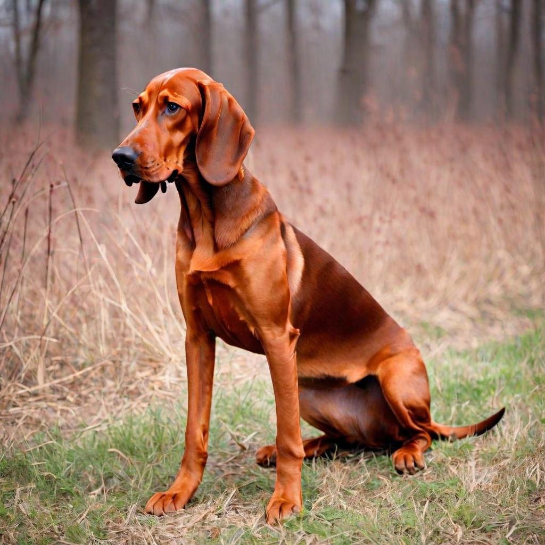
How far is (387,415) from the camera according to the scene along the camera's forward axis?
3.07 meters

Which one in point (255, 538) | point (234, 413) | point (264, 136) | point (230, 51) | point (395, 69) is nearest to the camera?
point (255, 538)

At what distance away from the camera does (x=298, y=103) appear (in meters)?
20.4

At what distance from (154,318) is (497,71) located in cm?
2200

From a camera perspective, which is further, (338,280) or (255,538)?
(338,280)

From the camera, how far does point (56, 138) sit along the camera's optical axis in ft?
21.9

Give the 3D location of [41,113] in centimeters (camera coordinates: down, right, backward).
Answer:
(-84, -122, -332)

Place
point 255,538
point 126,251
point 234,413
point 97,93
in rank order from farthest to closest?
point 97,93
point 126,251
point 234,413
point 255,538

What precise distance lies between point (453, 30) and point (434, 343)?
15783 millimetres

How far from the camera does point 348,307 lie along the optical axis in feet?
9.85

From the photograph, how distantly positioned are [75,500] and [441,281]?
13.6 feet

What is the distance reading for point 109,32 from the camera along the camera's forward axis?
337 inches

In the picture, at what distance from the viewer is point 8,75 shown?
11.3m

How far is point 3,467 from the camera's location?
9.59ft

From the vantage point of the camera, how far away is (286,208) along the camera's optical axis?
625 cm

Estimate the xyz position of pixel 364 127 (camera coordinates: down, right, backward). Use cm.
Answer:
(-181, 116, -786)

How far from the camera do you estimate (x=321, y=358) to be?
295 centimetres

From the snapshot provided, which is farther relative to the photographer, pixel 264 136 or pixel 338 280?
pixel 264 136

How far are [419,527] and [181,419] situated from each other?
1.52m

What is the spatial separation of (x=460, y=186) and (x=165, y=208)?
3.06m

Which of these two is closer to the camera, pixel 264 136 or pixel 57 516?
pixel 57 516

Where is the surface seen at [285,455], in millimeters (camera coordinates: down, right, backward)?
(748, 51, -2570)

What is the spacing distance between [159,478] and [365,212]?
3880 millimetres
